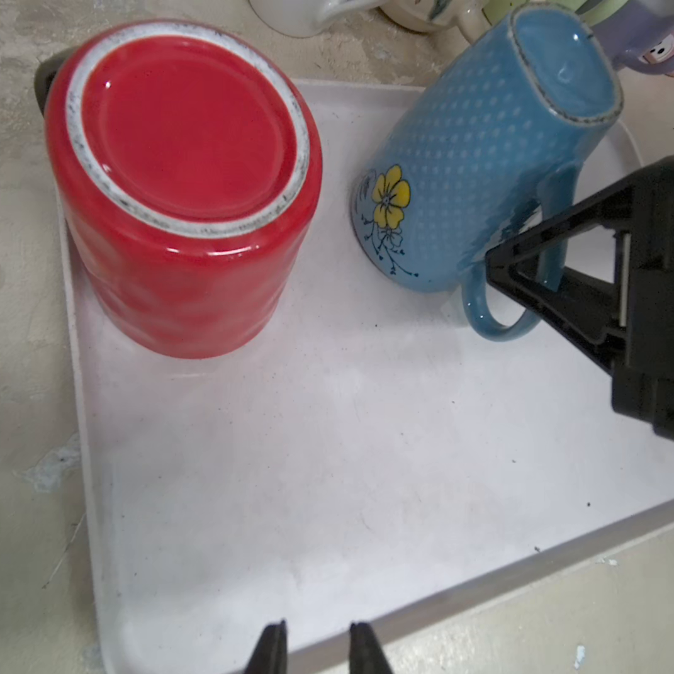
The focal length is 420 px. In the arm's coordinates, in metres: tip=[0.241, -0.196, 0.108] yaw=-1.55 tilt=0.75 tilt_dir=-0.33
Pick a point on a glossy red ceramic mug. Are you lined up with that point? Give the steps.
Glossy red ceramic mug: at (182, 134)
Where the gripper would land, going straight down: (260, 542)
Error right in the picture ≈ -0.038 m
Error up in the picture ≈ 0.116 m
Picture right, in the arm's axes = (cos(yaw), sin(yaw)) = (cos(-1.55), sin(-1.55)) = (0.021, -1.000)
Picture up, in the arm's axes = (-sin(yaw), cos(yaw)) = (1.000, 0.021)
Move = error right × picture right + error up × picture up = -0.038 × (0.021, -1.000) + 0.116 × (1.000, 0.021) = (0.115, 0.040) m
New position = tip + move = (0.241, -0.196) + (0.115, 0.040) = (0.356, -0.156) m
Distance to move = √(0.115² + 0.040²) = 0.122 m
Lined up (within 0.02 m)? 0.122 ≥ 0.02, so no
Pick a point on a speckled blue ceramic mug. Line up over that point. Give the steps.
Speckled blue ceramic mug: at (484, 153)
Where the gripper would land, going straight down: (260, 542)
Error right in the picture ≈ 0.072 m
Error up in the picture ≈ 0.140 m
Picture right, in the arm's axes = (cos(yaw), sin(yaw)) = (cos(-1.55), sin(-1.55)) = (0.021, -1.000)
Picture up, in the arm's axes = (-sin(yaw), cos(yaw)) = (1.000, 0.021)
Move = error right × picture right + error up × picture up = 0.072 × (0.021, -1.000) + 0.140 × (1.000, 0.021) = (0.142, -0.069) m
New position = tip + move = (0.241, -0.196) + (0.142, -0.069) = (0.383, -0.265) m
Distance to move = √(0.142² + (-0.069)²) = 0.158 m
Lined up before moving (within 0.02 m)? 0.158 ≥ 0.02, so no
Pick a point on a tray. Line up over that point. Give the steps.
Tray: at (333, 476)
Where the gripper would land, going straight down: (260, 542)
Error right in the picture ≈ 0.032 m
Error up in the picture ≈ 0.025 m
Picture right, in the arm's axes = (cos(yaw), sin(yaw)) = (cos(-1.55), sin(-1.55)) = (0.021, -1.000)
Picture up, in the arm's axes = (-sin(yaw), cos(yaw)) = (1.000, 0.021)
Move = error right × picture right + error up × picture up = 0.032 × (0.021, -1.000) + 0.025 × (1.000, 0.021) = (0.026, -0.031) m
New position = tip + move = (0.241, -0.196) + (0.026, -0.031) = (0.267, -0.227) m
Distance to move = √(0.026² + (-0.031)²) = 0.040 m
Lined up before moving (within 0.02 m)? 0.040 ≥ 0.02, so no
